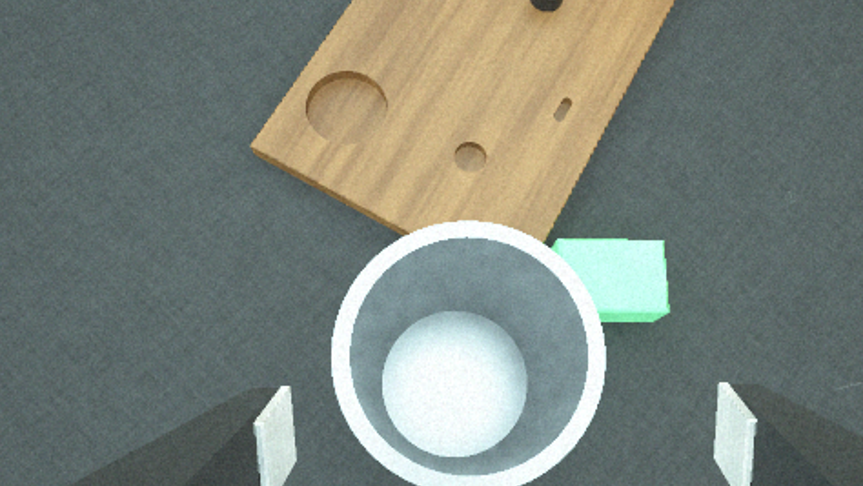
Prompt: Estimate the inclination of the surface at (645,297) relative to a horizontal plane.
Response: 0 degrees.

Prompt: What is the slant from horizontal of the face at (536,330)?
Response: 86 degrees.

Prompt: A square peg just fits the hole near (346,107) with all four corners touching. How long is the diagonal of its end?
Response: 30 millimeters.

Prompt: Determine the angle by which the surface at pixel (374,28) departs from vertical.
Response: 90 degrees.

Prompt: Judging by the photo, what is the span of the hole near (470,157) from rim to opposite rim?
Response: 12 millimeters.

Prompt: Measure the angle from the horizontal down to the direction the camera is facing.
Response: 73 degrees.

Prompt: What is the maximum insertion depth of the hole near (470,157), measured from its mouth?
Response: 4 millimeters.

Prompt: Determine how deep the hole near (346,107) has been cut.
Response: 6 millimeters.

